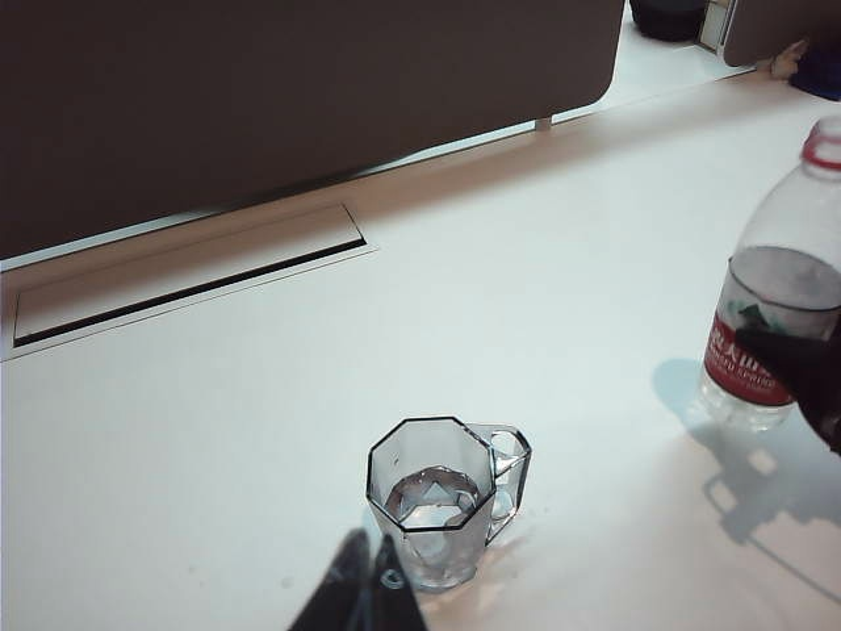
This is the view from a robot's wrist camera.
Relative to the gripper, is the mug on the left? (Y/N) N
Teleop check — nudging the hand 40 cm forward, would it still be short of the mug? (Y/N) N
The bottle, relative to the gripper: left side or right side? right
Forward distance along the approach axis, fingertips to the bottle in centimeters? 26.7 cm
